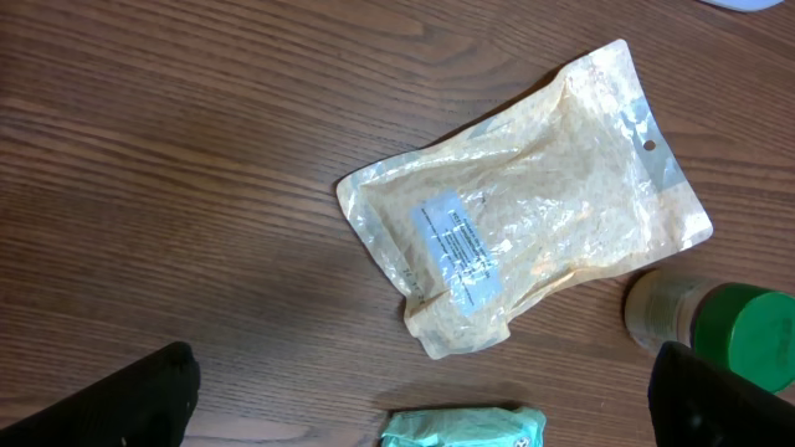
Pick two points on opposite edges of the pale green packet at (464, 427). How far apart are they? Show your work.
Physical span ≈ 11.2 cm
Edges: (386, 427), (543, 427)
Span in pixels = 543 - 386 = 157 px
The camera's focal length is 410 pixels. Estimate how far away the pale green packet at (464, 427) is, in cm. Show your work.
Depth = focal length × physical span / span in pixels = 410 × 11.2 / 157 = 29.2 cm
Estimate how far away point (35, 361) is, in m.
0.235
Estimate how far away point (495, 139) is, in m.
0.272
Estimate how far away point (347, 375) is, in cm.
27.7
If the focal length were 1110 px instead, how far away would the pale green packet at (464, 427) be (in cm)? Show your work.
Depth = focal length × physical span / span in pixels = 1110 × 11.2 / 157 = 79.2 cm
